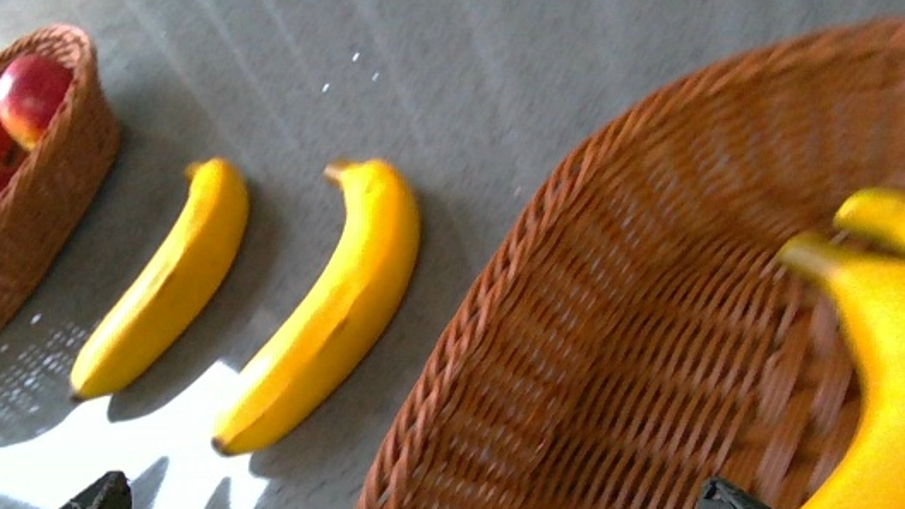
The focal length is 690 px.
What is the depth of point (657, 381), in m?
0.261
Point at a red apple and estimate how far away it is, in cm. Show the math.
Location: (33, 86)
Edge pixels: (7, 131), (47, 57)
Span in the image = √((47 - 7)² + (131 - 57)²) = 84 px
Physical span ≈ 6.3 cm
Distance = focal length · physical span / span in the image = 690 · 6.3 / 84 = 51.8 cm
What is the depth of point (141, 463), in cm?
37.4
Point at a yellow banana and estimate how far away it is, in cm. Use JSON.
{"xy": [348, 307], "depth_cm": 31.4}
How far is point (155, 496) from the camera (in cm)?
35.7
